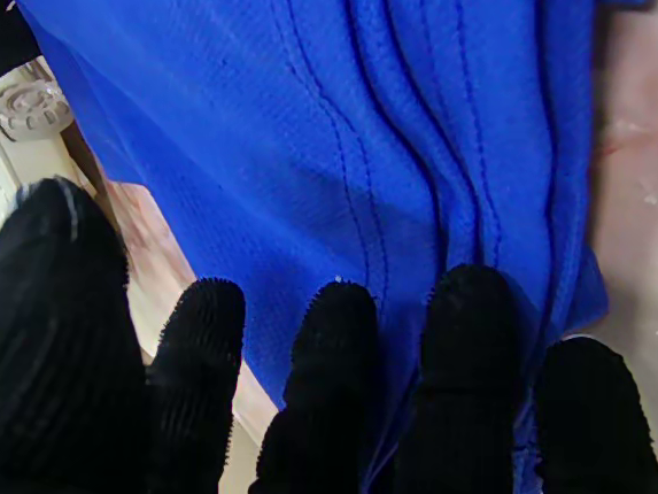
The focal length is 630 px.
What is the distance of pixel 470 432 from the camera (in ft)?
0.371

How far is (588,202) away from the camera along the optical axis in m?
0.117

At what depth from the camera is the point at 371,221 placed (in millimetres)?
145

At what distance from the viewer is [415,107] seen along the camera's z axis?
118 mm

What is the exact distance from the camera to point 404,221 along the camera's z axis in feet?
0.451

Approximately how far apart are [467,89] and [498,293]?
3.9 cm

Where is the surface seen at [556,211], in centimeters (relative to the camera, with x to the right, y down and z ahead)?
(3.9, -0.6, 11.9)

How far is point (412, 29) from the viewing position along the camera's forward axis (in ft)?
0.363

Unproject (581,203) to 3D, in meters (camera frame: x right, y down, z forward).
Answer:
(0.042, -0.007, 0.117)

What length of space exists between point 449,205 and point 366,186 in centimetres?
1.9

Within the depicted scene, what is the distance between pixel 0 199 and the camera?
655 mm

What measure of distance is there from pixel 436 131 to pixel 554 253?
3.1 centimetres

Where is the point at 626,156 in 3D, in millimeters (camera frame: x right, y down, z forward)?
(49, -15, 117)

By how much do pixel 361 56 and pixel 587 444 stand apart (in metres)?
0.077

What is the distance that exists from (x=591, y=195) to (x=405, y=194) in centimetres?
3.4

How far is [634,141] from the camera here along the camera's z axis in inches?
4.51

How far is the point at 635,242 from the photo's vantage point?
0.124 m
